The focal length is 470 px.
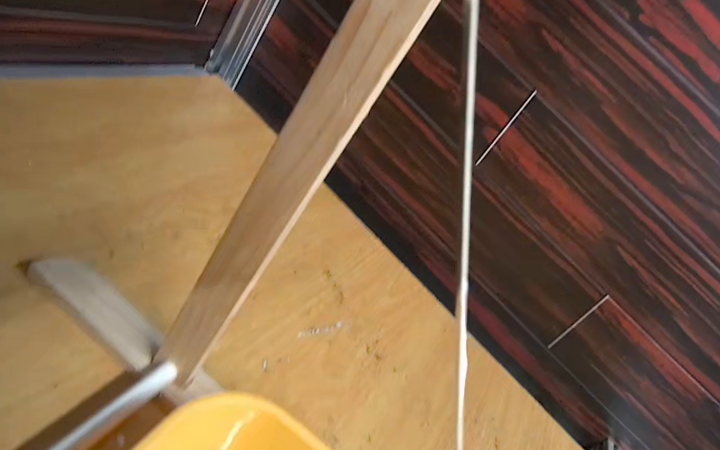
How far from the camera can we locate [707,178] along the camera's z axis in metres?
0.443

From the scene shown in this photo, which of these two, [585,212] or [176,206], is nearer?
[176,206]

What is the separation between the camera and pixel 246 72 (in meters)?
0.695

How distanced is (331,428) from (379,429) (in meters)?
0.047

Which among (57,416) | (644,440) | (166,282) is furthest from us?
(644,440)

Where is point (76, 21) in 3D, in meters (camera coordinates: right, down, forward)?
(-0.266, -0.185, 0.509)

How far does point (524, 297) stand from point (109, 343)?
0.444 metres

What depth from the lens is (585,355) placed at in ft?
1.858

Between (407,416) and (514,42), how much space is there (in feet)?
1.271

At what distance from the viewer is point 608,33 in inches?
17.82

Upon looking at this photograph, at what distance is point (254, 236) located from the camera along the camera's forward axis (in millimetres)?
270

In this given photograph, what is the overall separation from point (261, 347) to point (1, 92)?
0.295 m

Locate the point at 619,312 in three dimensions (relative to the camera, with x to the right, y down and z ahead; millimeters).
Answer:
(319, 100, 528)

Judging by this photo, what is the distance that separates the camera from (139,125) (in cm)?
51.4

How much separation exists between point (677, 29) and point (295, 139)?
1.383ft

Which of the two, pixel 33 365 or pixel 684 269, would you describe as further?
pixel 684 269

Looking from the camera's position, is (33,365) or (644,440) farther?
(644,440)

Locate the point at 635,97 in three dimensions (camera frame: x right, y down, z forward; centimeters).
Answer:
(29.6, -12.9, 45.6)

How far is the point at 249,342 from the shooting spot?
0.411 meters

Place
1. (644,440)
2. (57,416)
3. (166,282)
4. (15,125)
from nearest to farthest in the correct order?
(57,416) < (166,282) < (15,125) < (644,440)

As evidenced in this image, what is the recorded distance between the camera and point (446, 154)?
0.581 meters

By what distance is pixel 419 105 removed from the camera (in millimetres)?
581

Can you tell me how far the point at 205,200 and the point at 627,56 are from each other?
1.486 ft
